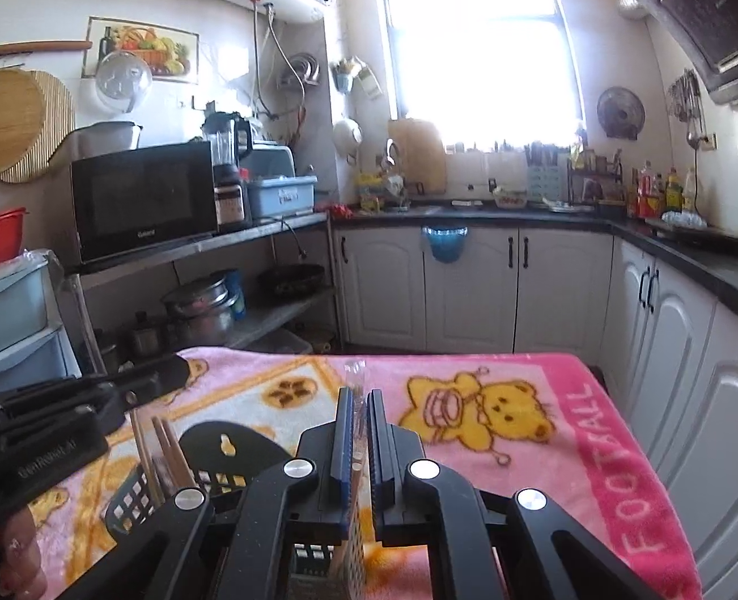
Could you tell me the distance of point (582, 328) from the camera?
1.274 meters

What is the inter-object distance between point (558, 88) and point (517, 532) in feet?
7.205

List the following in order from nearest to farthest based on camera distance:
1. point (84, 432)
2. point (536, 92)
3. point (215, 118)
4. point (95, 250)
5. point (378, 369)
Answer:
point (84, 432)
point (378, 369)
point (95, 250)
point (215, 118)
point (536, 92)

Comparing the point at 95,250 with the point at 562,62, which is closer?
the point at 95,250

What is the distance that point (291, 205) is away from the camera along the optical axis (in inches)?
55.81

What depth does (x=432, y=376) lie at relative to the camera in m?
0.540

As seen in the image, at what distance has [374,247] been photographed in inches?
61.62

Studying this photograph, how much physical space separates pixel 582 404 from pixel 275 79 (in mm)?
1973

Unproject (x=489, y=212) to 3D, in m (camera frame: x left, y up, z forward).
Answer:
(-0.530, 0.388, 1.437)

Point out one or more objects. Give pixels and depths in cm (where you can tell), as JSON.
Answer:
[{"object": "black mesh utensil holder", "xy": [227, 452]}, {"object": "blanket-covered table", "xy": [561, 452], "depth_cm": 33.4}, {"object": "plastic-wrapped chopstick", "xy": [357, 424]}]

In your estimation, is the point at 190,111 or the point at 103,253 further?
the point at 190,111

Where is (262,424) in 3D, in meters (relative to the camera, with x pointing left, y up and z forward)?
(0.147, -0.172, 0.446)

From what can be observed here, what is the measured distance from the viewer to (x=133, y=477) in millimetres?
193

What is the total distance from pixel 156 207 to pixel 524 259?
4.240 ft

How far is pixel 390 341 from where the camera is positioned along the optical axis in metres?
1.698

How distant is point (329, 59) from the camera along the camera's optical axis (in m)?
1.612

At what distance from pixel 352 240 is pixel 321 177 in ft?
1.619

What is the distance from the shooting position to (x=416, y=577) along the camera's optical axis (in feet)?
0.707
